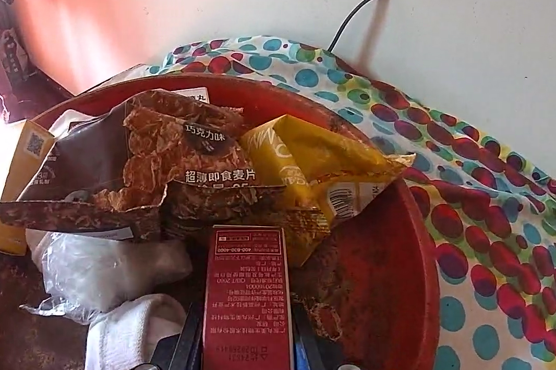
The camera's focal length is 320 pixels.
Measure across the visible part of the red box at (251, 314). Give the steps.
True size: about 2.7 cm
Edges: (204, 314), (290, 314)
Size in pixels = 290 - 204 = 86 px
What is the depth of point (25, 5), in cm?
101.6
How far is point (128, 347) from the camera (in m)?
0.11
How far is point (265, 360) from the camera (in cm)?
8.6
